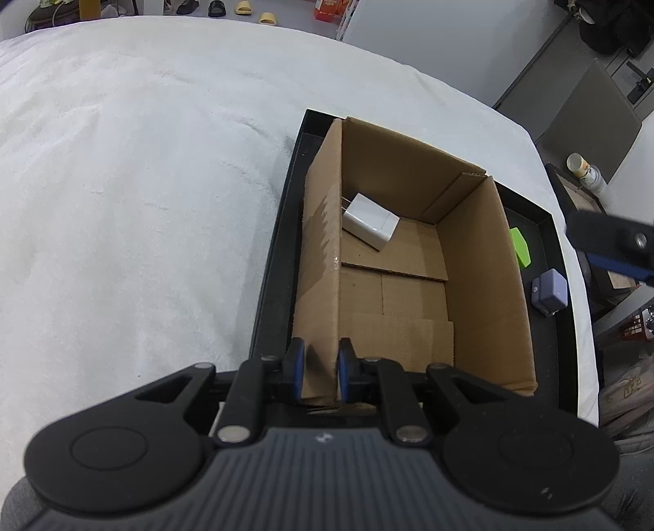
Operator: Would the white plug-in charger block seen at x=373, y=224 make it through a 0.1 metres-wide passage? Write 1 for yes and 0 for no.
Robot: 1
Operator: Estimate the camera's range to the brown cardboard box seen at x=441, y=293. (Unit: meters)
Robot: I'd say 0.282 metres.
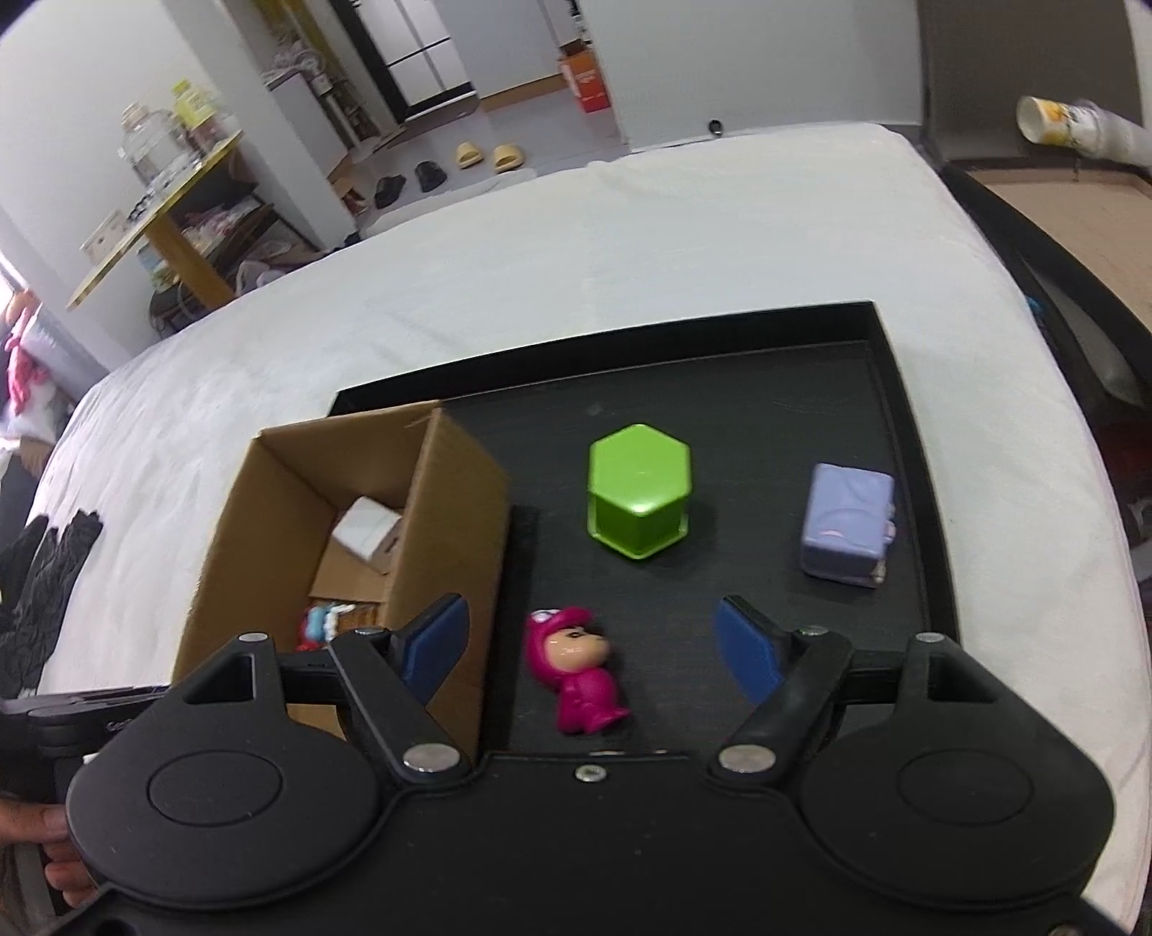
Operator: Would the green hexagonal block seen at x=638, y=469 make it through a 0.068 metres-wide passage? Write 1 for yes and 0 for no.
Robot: 1
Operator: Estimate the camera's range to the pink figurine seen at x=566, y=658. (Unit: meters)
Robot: I'd say 0.239 metres.
